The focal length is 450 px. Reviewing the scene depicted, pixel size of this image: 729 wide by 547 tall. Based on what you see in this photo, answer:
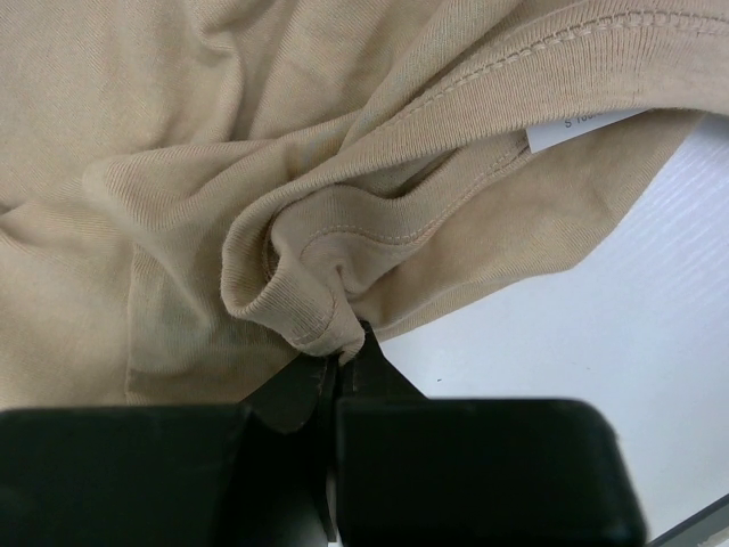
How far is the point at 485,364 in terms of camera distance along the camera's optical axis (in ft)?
0.559

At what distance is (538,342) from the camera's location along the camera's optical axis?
0.168 m

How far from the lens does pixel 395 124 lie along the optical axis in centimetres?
11.2

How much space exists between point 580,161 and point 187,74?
0.119 meters

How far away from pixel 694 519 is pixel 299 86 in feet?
0.835

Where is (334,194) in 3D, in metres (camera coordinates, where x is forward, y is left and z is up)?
(0.125, 0.010, 0.022)

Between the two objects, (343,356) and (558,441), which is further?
(343,356)

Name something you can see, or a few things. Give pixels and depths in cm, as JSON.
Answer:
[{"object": "t-shirt", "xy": [228, 137], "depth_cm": 13.1}]

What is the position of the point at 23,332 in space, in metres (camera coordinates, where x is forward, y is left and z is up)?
(0.153, 0.120, -0.020)

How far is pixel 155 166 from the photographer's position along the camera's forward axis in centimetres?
12.4

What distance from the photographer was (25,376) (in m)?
0.158

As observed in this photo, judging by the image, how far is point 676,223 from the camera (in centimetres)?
15.1

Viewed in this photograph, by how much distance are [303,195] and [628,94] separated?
8.6 cm

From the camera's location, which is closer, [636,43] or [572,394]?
[636,43]

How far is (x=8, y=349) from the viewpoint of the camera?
153mm

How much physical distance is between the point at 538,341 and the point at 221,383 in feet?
0.389

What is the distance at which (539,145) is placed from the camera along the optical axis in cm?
12.8

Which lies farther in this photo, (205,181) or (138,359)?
(138,359)
